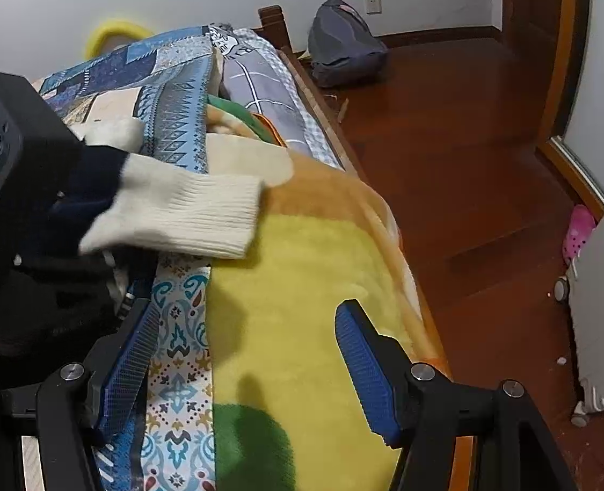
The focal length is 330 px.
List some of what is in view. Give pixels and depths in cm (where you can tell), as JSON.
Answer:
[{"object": "blue patterned cloth", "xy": [174, 406], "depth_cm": 16.1}, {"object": "blue quilt", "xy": [147, 84]}, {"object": "grey backpack", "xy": [341, 41], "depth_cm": 118.0}, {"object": "wooden floor", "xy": [470, 149], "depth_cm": 104.0}, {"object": "yellow blanket", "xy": [308, 299], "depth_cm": 20.4}]

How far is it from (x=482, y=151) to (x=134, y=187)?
1.157 meters

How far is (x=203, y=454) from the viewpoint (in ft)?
0.465

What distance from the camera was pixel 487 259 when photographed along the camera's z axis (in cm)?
80.0

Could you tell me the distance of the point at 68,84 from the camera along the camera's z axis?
1.999 feet

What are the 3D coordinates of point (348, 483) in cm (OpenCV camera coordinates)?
(2.8, 11.6, 13.1)

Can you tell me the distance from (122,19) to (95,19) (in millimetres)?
137

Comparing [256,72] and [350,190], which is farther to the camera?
[256,72]

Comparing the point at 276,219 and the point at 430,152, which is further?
the point at 430,152

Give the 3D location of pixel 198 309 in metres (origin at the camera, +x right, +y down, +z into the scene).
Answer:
(-0.063, 0.040, 0.196)

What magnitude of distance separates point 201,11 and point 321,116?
113.7 centimetres

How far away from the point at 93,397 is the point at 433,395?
0.272 feet

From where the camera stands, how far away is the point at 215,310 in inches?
7.68

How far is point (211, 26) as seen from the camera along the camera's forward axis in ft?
2.107

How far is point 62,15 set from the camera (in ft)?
3.102

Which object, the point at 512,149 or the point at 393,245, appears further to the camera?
the point at 512,149

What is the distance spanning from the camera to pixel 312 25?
1.325 metres

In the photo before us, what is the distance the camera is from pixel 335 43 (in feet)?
3.904
